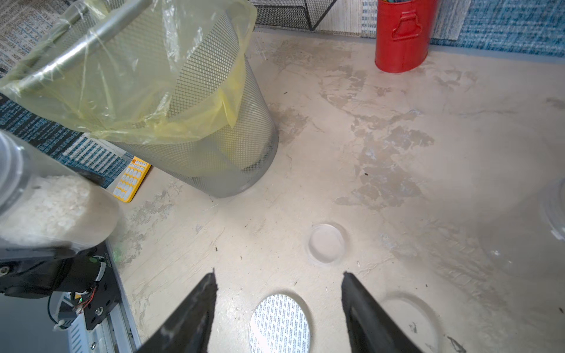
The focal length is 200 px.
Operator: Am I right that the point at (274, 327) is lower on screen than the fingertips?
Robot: yes
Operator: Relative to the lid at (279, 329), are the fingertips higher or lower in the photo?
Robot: higher
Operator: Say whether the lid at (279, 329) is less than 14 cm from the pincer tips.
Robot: no
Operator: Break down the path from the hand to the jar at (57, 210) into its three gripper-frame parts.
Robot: 16.4 cm left; 0.1 cm up; 5.5 cm forward
